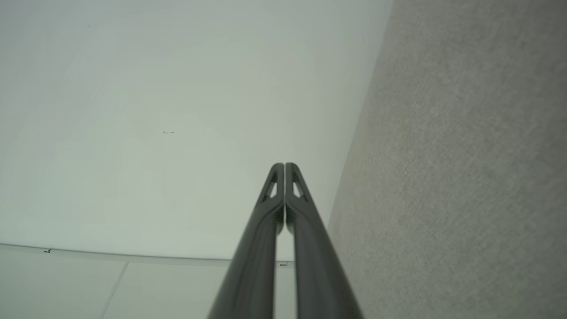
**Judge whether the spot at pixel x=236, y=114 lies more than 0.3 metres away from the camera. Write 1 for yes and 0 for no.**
1

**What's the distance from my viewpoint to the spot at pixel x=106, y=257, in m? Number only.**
0.890

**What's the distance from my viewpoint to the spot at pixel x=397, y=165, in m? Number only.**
0.250

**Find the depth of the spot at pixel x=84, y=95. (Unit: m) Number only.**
0.589

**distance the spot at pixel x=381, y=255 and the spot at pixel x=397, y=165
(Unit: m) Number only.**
0.119

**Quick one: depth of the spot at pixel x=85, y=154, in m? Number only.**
0.697

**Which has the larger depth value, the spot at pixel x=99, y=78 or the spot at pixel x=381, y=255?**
spot at pixel x=99, y=78

